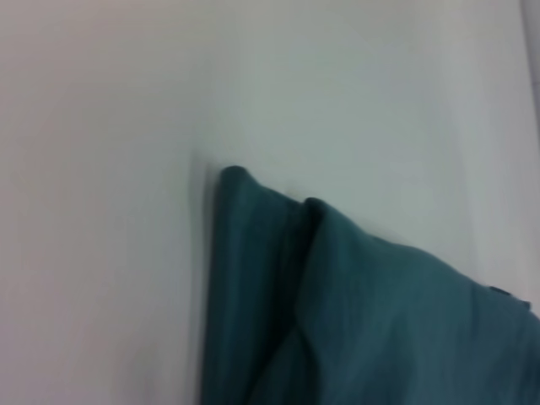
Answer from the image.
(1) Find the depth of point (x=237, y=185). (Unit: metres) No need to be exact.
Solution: 0.20 m
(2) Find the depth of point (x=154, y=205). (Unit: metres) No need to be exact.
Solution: 0.17 m
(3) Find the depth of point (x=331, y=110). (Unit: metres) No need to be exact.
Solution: 0.29 m
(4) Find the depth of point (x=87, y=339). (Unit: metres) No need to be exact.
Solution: 0.15 m
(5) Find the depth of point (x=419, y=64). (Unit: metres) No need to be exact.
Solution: 0.44 m
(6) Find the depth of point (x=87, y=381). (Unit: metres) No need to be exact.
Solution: 0.14 m
